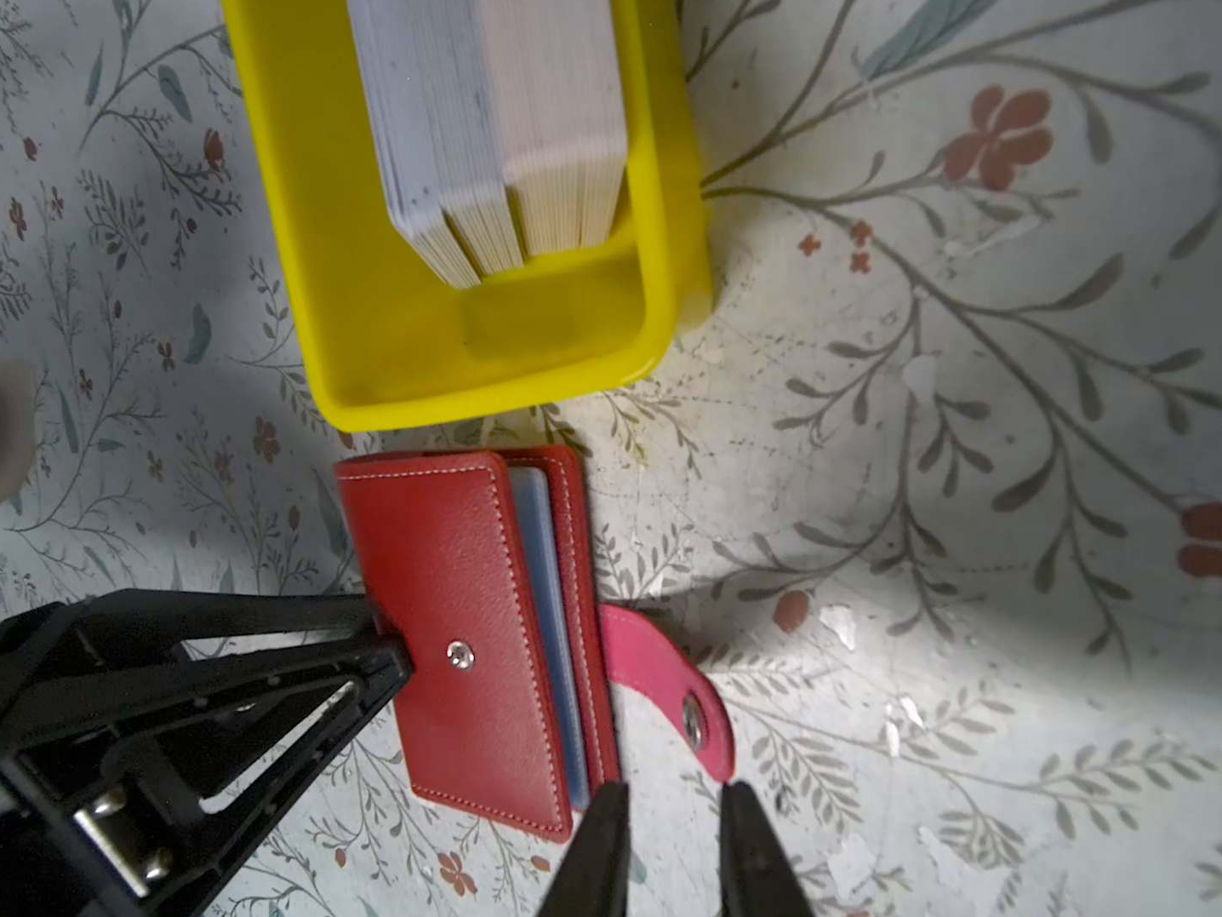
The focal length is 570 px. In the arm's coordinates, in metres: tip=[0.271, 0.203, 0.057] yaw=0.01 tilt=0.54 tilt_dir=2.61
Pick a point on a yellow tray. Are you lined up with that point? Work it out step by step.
Yellow tray: at (418, 352)
Spot straight below the gripper: (776, 679)
Error right in the image ≈ -0.091 m
Error up in the image ≈ 0.072 m
Image right, in the arm's axes = (cos(yaw), sin(yaw)) = (cos(0.01), sin(0.01)) = (1.000, 0.010)
Image up, in the arm's axes = (-sin(yaw), cos(yaw)) = (-0.010, 1.000)
Move = error right × image right + error up × image up = -0.091 × (1.000, 0.010) + 0.072 × (-0.010, 1.000) = (-0.092, 0.071) m
Target = tip + move = (0.271, 0.203) + (-0.092, 0.071) = (0.179, 0.274) m
Distance to move = √((-0.092)² + 0.071²) = 0.116 m
Lined up (within 0.02 m)? 0.116 ≥ 0.02, so no
